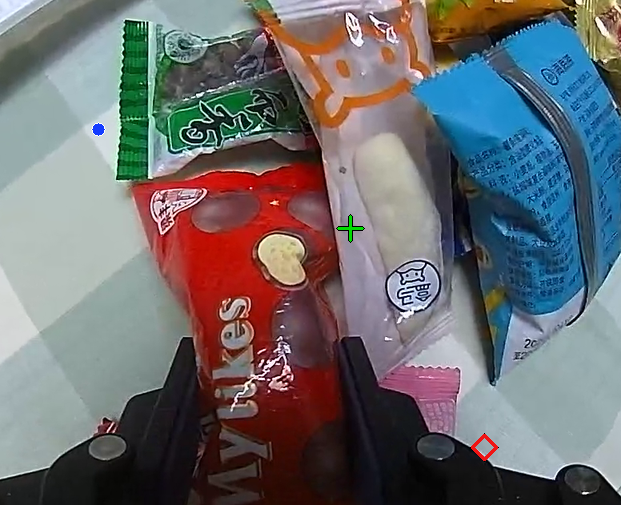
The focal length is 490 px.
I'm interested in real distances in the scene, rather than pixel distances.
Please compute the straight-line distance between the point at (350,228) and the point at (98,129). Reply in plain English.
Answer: Measured in 3D, the distance from the point at (350,228) to the point at (98,129) is 0.096 m.
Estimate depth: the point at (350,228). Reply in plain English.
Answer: The range from the camera to the point at (350,228) is 0.135 m.
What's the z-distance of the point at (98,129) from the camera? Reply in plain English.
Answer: Looking through the camera, the point at (98,129) is about 0.159 m away.
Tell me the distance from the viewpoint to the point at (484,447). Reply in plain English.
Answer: Seen from the camera, the point at (484,447) lies at a depth of 0.146 m.
